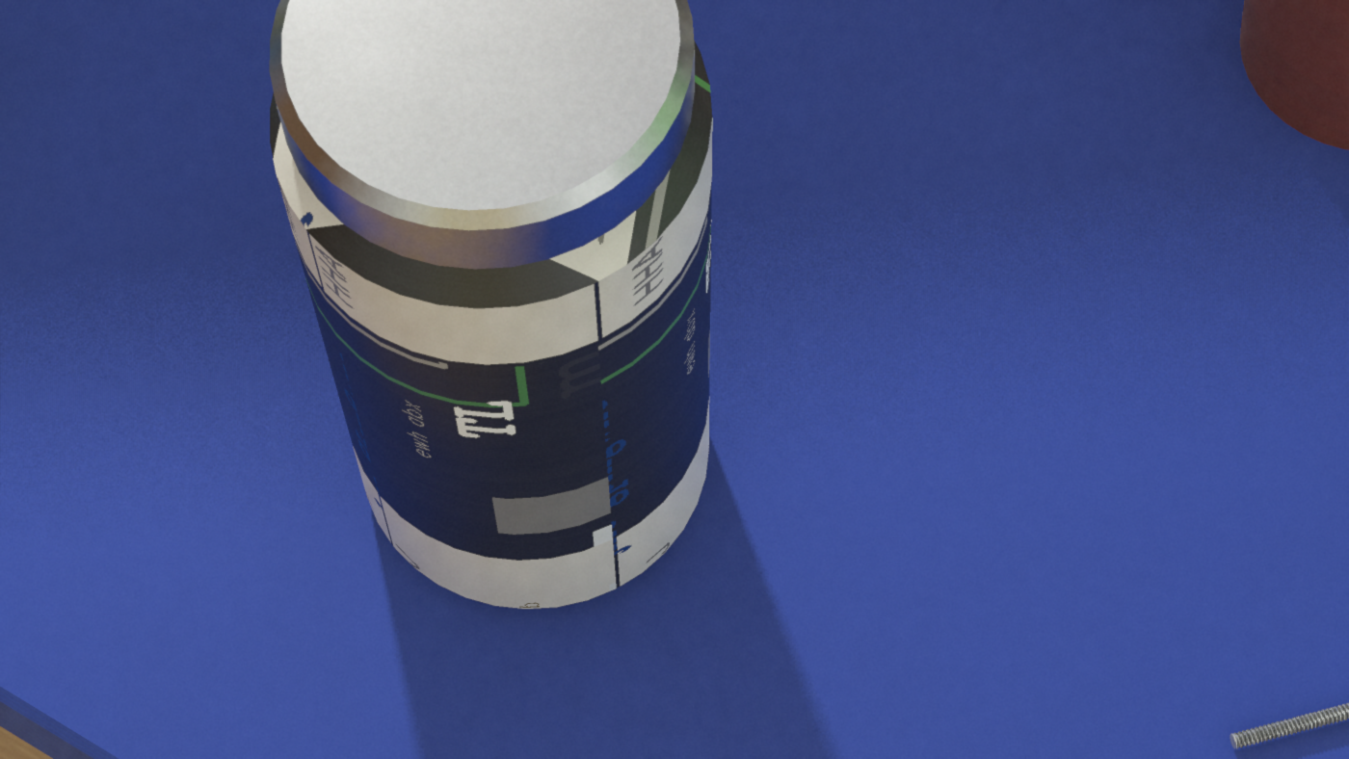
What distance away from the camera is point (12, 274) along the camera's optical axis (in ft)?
1.69

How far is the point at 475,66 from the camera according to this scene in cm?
36.6

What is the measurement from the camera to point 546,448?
41.6 centimetres

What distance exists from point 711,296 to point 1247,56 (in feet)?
0.39

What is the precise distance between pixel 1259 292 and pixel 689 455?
0.13m

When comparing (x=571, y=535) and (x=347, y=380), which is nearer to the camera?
(x=347, y=380)

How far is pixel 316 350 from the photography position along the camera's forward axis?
50.8cm

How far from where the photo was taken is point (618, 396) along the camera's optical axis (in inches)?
16.15

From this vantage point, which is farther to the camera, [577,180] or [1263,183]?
[1263,183]

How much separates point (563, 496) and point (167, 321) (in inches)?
4.52

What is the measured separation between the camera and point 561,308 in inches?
14.80

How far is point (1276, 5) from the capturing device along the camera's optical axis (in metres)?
0.50

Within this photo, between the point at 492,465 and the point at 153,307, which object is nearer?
the point at 492,465

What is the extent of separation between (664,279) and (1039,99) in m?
0.17

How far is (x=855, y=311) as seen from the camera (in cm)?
51.1

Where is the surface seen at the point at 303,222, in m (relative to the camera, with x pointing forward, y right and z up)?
(0.378, -0.053, 0.023)

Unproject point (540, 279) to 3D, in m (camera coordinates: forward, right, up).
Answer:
(0.371, -0.019, 0.014)
